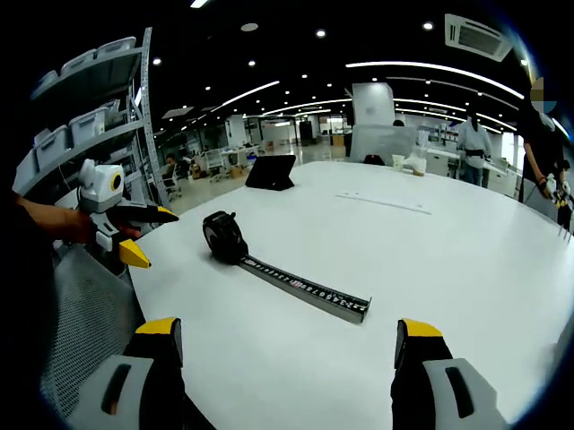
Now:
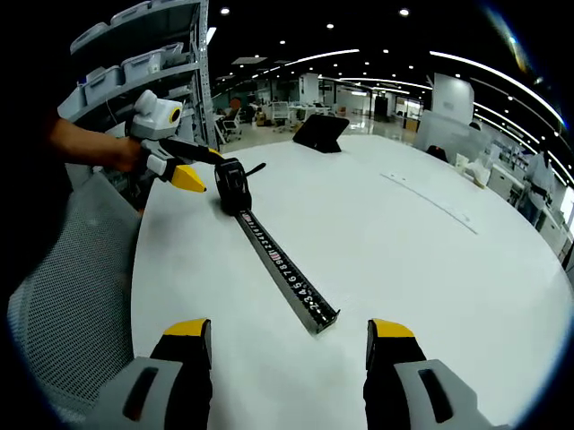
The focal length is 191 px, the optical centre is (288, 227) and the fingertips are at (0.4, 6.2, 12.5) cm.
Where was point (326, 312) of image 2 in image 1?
[361, 304]
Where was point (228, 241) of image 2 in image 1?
[240, 286]
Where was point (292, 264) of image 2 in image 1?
[315, 284]
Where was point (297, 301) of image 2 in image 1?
[335, 307]
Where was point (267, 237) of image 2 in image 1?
[281, 272]
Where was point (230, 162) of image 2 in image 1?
[220, 215]
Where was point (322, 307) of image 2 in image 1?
[356, 303]
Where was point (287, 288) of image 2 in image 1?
[321, 302]
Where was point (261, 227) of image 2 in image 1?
[269, 266]
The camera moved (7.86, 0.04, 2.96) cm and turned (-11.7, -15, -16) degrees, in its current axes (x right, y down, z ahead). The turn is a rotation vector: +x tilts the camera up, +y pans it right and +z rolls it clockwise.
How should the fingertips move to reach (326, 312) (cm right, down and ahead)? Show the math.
Match in image 1: (361, 304)
Lens distortion: large, but it mostly cancels out here
With the camera's turn undone = (361, 304) rotated by (11.7, 15, 16) degrees = (396, 293)
Shift in x = 396 - 326 = 70 px
Pixels from centre = 396 - 288 = 108 px
Depth = (focal length × move right - pixels from centre × move ahead) / shift = (191 × 7.86 - 108 × 2.96) / 70 = (1501.26 - 319.68) / 70 = 1181.58 / 70 = 16.9 cm
Right of the camera ≈ 3.7 cm
Down from the camera ≈ 8.2 cm
From the fingertips = (right, down, depth) - fingertips = (3.7, 8.2, 16.9) - (0.4, 6.2, 12.5) = (3.3, 2.0, 4.4) cm
Would the fingertips close on that exact spot? no
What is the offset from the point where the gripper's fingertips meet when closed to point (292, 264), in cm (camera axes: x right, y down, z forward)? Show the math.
Match in image 1: (315, 284)
Lens distortion: small
With the camera's turn undone = (315, 284) rotated by (11.7, 15, 16) degrees = (354, 258)
Shift in x = 354 - 292 = 62 px
Pixels from centre = 354 - 288 = 66 px
Depth = (focal length × move right - pixels from centre × move ahead) / shift = (191 × 7.86 - 66 × 2.96) / 62 = (1501.26 - 195.36) / 62 = 1305.9 / 62 = 21.1 cm
Right of the camera = (x - centre x) × depth / focal length = (292 - 288) × 21.1 / 191 = 0.4 cm
Down from the camera = (y - centre y) × depth / focal length = (264 - 227) × 21.1 / 191 = 4.1 cm
From the fingertips = (right, down, depth) - fingertips = (0.4, 4.1, 21.1) - (0.4, 6.2, 12.5) = (0.0, -2.1, 8.6) cm
Would the fingertips close on that exact spot? no
